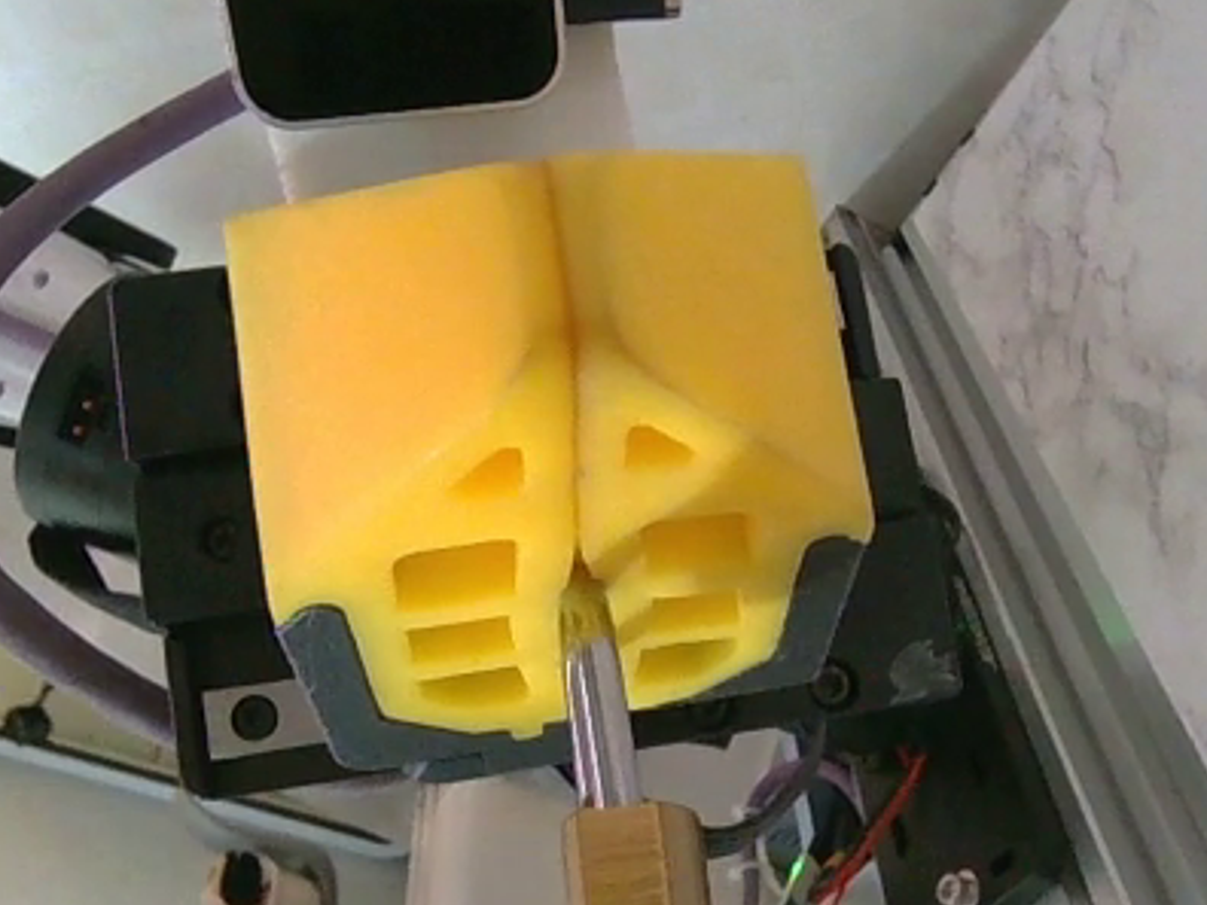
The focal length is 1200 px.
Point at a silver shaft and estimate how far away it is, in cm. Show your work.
Position in the image: (595, 690)
Endpoints: (579, 583), (612, 806)
Size in the image = sqrt((612 - 579)^2 + (806 - 583)^2) = 225 px
Real size: about 1.7 cm
Depth = focal length * real size / size in the image = 1200 * 1.7 / 225 = 9.1 cm
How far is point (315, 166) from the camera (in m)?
0.155
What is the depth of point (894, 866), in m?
0.398
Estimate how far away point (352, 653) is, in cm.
9.3
